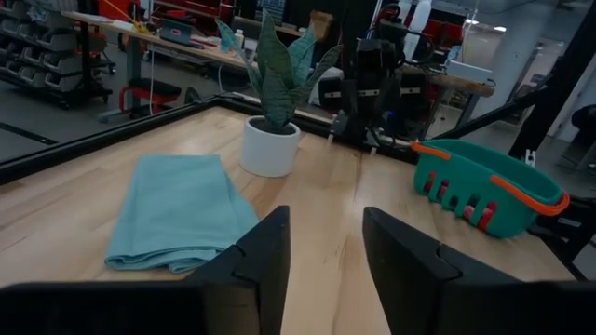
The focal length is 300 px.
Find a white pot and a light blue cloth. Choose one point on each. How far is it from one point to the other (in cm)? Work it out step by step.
White pot: at (267, 148), depth ≈ 47.5 cm
Light blue cloth: at (187, 214), depth ≈ 34.4 cm
Offset in the image plane ≈ 11.5 cm
Depth offset = 47.5 - 34.4 = 13.1 cm
Straight-line distance = √(offset in the image plane² + depth offset²) = √(11.5² + 13.1²) = 17.4 cm
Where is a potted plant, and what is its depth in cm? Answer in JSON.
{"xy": [282, 83], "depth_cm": 42.6}
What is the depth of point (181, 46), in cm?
211.1
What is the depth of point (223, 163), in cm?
50.4
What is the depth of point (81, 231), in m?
0.300
